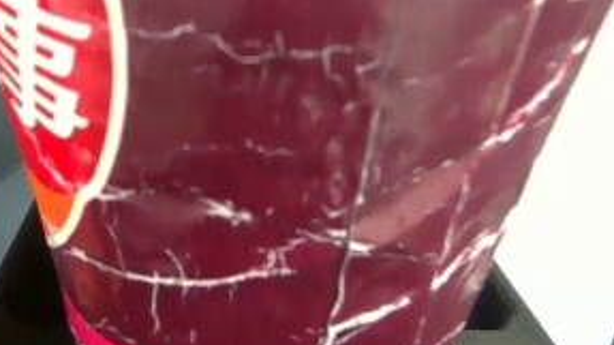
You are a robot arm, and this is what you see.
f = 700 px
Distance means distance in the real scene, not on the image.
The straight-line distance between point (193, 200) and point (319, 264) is 0.4 inches.
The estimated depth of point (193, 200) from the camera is 1.9 inches.
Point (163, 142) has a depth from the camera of 1.8 inches.
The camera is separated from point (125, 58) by 1.6 inches.
